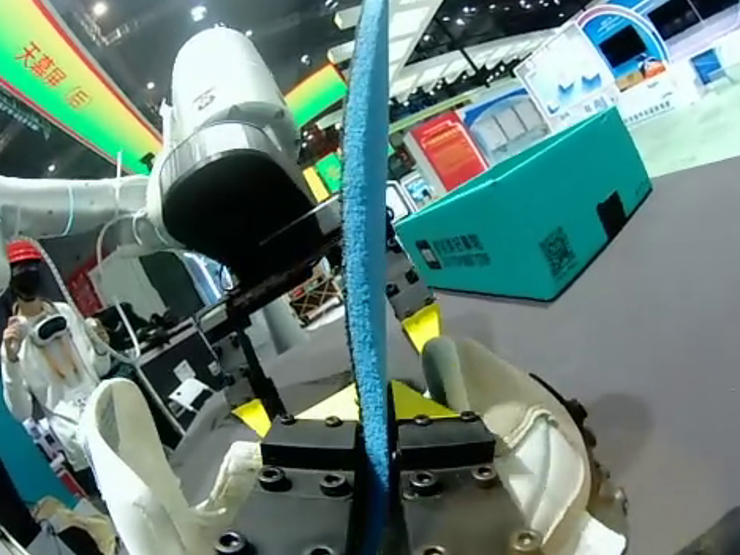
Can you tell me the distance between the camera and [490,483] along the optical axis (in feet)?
0.203

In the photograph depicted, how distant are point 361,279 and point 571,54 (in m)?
7.236

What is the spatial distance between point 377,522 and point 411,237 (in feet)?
1.743

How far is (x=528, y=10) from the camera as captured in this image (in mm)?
5811

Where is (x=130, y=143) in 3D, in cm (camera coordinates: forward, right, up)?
(514.5, -491.4, 266.5)

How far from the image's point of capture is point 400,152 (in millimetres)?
7824

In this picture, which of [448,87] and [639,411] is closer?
[639,411]

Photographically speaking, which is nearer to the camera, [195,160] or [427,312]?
[195,160]

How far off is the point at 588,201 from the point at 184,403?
214.9cm

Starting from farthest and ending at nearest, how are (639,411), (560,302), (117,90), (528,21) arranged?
1. (528,21)
2. (117,90)
3. (560,302)
4. (639,411)

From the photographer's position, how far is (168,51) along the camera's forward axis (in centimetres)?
419.8

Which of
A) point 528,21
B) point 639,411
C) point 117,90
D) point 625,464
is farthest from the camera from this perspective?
point 528,21

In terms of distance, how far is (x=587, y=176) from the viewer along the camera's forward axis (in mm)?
324

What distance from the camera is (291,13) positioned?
15.858ft

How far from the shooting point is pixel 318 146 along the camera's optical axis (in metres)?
7.560

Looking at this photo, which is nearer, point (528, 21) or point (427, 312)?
point (427, 312)

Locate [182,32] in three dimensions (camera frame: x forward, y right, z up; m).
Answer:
(3.999, -3.333, 4.229)

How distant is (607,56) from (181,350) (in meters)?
7.400

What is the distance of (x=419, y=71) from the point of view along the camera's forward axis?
24.223ft

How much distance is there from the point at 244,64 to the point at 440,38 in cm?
892.7

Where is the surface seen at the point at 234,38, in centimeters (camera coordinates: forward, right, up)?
(24.6, -13.4, 23.1)

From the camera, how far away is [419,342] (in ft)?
0.512

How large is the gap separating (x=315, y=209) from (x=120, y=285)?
18.055 feet
